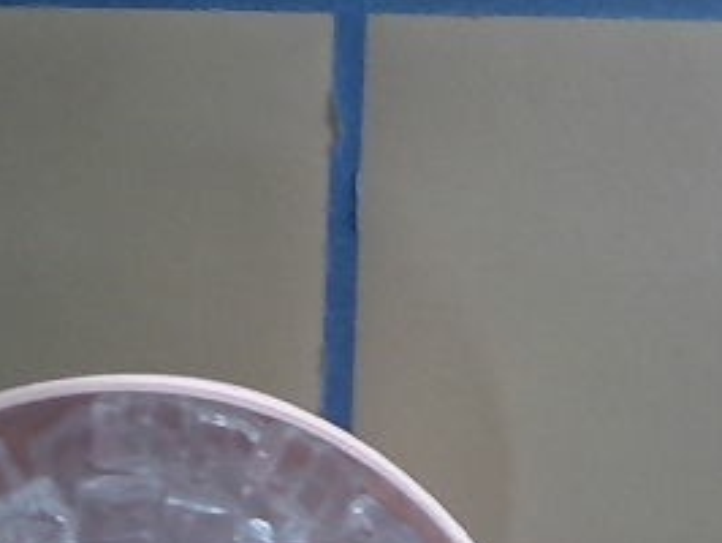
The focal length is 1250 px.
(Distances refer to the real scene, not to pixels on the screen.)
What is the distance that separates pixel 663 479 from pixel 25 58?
234 mm

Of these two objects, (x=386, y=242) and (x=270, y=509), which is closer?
(x=270, y=509)

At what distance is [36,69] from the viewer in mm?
374

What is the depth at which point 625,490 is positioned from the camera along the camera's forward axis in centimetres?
39.7

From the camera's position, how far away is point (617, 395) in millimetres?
394

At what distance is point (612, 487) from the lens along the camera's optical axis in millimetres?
397

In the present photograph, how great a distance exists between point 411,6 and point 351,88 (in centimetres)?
3.1

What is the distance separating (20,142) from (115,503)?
0.114m

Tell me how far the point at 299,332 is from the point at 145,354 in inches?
1.88

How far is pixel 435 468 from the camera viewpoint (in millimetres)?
394

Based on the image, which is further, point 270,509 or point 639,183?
point 639,183

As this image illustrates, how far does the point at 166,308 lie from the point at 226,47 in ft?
0.268

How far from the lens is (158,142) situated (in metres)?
0.378

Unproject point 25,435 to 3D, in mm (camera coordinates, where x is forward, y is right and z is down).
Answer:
(344, -91, 44)

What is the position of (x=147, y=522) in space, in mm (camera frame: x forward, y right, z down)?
(339, -56, 66)

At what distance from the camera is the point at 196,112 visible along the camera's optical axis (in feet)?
1.239

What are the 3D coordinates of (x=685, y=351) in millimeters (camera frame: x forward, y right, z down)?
(393, 99, 24)

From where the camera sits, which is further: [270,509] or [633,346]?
[633,346]

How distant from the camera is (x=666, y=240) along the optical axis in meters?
0.388

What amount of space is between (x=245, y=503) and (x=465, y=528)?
0.084 m

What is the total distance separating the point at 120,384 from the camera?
11.31 inches
